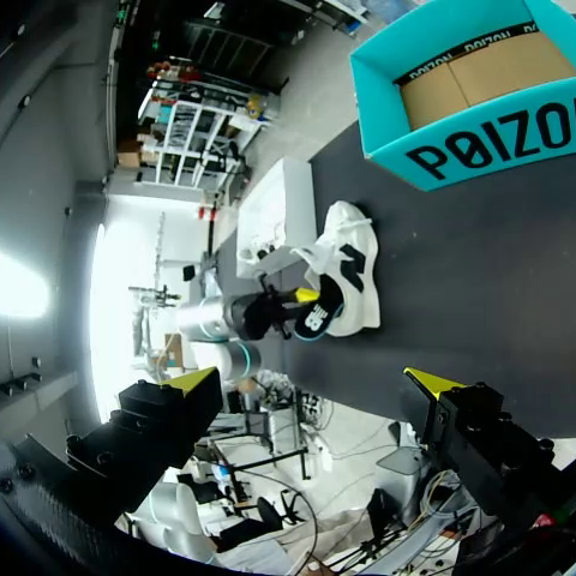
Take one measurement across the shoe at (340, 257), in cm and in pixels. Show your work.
Actual size: about 24.5 cm
Edge pixels: (325, 218), (368, 326)
Size in pixels = sqrt((368 - 325)^2 + (326 - 218)^2) = 116 px
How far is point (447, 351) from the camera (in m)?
0.365
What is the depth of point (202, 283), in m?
1.758
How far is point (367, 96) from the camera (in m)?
0.351
